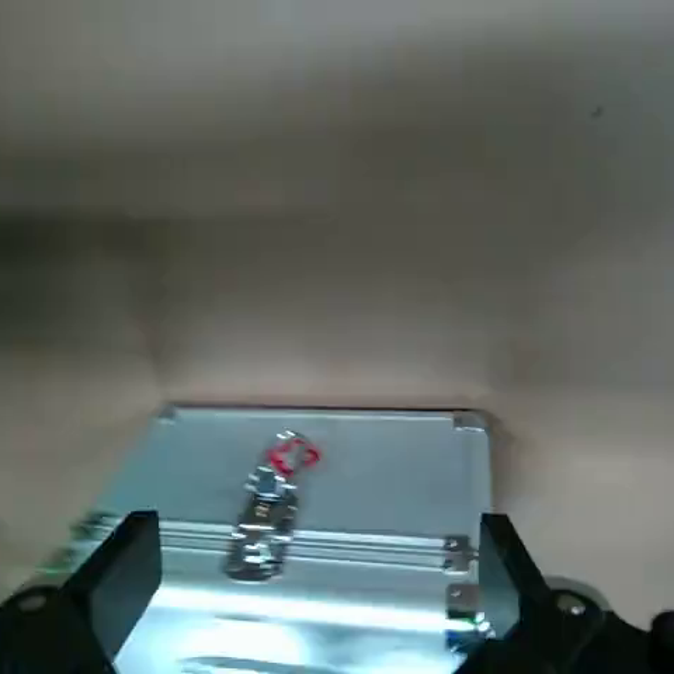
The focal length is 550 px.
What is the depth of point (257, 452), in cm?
35.6
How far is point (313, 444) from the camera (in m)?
0.36
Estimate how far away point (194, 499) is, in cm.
32.7
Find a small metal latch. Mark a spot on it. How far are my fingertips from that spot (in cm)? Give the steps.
Where the fingertips would meet: at (323, 521), depth ≈ 15.6 cm
Small metal latch: at (457, 546), depth ≈ 28.0 cm
Forward = object depth − fingertip depth = 28.0 − 15.6 = 12.4 cm
Right of the fingertips ≈ 6.2 cm
Down from the fingertips ≈ 5.4 cm
Total distance = √(forward² + right² + down²) = √(12.4² + 6.2² + 5.4²) = 14.9 cm
